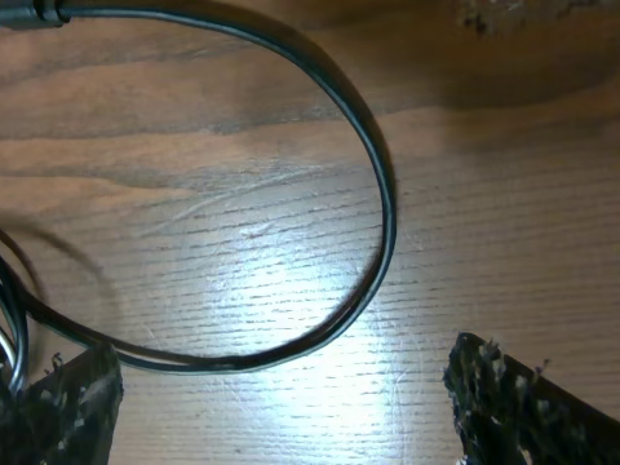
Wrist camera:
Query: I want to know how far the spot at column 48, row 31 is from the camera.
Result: About 13.9 cm.
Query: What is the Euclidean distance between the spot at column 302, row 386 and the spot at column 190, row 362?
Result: About 5.1 cm.
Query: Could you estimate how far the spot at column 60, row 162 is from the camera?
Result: About 15.6 cm.
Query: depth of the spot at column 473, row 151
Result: About 14.3 cm.
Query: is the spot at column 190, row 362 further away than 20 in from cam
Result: No.
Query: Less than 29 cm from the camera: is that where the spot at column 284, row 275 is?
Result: Yes.
